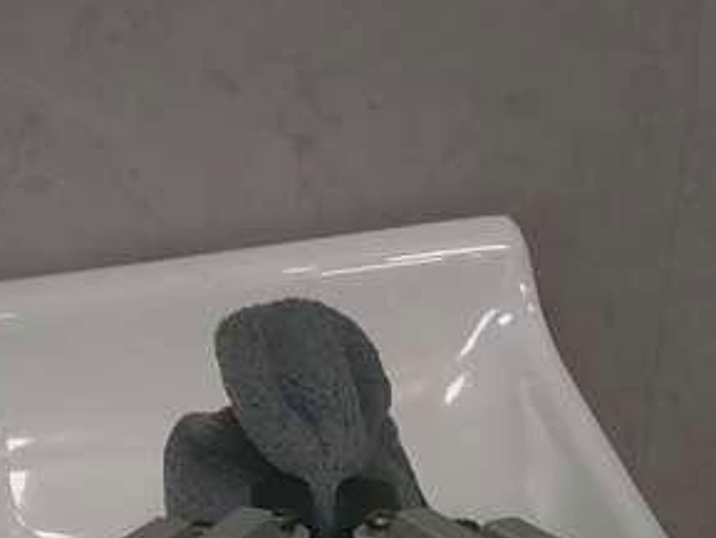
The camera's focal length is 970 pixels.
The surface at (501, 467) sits 13.6 in from the camera.
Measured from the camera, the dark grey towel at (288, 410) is 8.0 in away.
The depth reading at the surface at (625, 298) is 17.7 in.
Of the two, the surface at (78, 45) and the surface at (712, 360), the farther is the surface at (712, 360).
